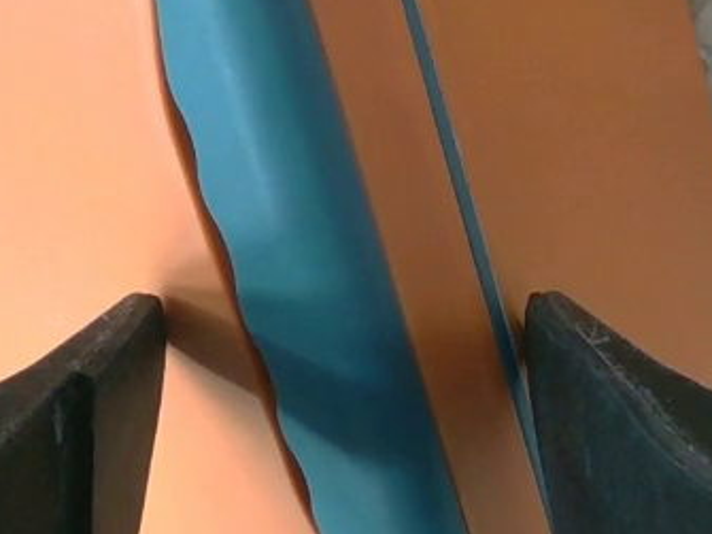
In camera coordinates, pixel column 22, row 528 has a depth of 8.5 cm.
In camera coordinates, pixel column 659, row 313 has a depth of 19.3 cm.
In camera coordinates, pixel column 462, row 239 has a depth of 13.4 cm.
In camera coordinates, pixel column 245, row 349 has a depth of 13.2 cm.
